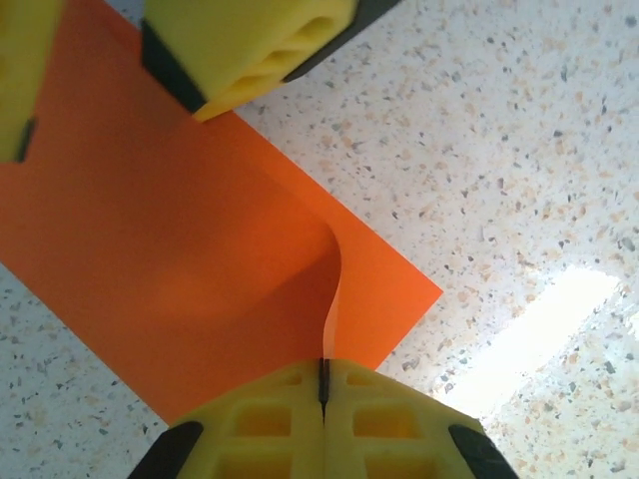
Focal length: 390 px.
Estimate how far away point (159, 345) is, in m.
0.13
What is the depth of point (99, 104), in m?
0.14
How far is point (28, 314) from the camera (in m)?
0.14
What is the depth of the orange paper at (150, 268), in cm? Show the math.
Physical size ≈ 9.6 cm
Endpoints: (87, 343), (262, 139)
Apparent size = √((262 − 87)² + (343 − 139)²) = 269 px
Depth = focal length × physical size ÷ apparent size = 390 × 9.6 ÷ 269 = 13.9 cm
